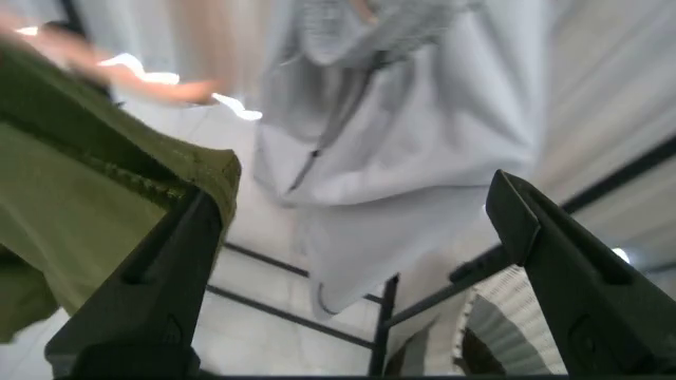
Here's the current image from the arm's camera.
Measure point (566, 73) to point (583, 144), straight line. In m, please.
Around 0.266 meters

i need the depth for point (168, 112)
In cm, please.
Around 123.3 centimeters

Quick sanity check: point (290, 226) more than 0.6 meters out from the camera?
Yes

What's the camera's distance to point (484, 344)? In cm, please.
Around 96.7 centimeters

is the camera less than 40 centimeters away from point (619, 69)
No

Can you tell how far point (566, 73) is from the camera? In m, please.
Around 0.858 meters

